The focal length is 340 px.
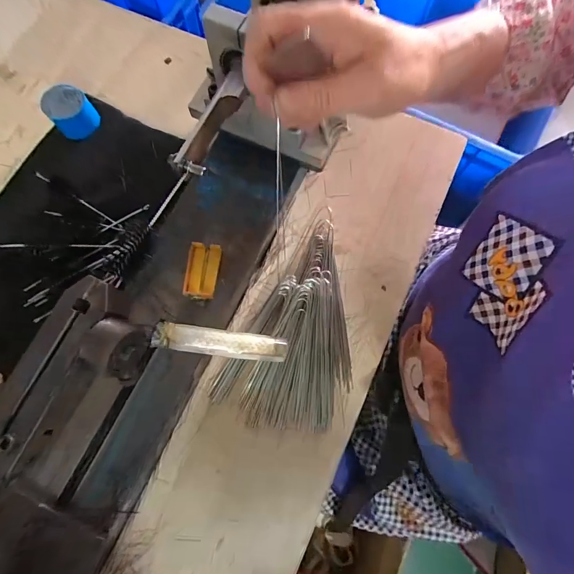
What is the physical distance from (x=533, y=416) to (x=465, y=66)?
0.228 m

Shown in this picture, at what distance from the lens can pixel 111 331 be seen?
207mm

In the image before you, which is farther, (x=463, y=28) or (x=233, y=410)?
(x=233, y=410)

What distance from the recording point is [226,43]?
0.254 m

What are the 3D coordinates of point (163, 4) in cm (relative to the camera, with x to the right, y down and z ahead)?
(-33.3, -76.4, 92.8)

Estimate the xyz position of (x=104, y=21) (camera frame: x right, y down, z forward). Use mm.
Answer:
(-248, -360, 467)

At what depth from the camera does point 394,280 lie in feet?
1.259

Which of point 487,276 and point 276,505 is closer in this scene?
point 487,276

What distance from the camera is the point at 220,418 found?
0.351 metres

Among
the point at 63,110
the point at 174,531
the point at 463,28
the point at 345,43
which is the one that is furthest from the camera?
the point at 63,110

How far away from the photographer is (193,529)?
0.323 m

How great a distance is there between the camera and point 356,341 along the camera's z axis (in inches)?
14.52

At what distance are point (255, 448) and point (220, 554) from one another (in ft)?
0.306

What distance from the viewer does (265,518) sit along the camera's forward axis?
1.063 feet

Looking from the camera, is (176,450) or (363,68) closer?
(363,68)

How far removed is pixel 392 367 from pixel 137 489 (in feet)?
0.869

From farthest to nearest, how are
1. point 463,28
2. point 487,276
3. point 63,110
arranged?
1. point 63,110
2. point 463,28
3. point 487,276

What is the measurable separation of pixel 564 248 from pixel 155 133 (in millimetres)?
425

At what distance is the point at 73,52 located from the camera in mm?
468

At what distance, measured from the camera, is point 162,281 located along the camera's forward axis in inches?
13.49

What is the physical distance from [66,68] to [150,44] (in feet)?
0.394

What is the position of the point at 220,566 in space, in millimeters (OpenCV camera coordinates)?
(-61, 254, 312)

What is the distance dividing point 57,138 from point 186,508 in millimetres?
439
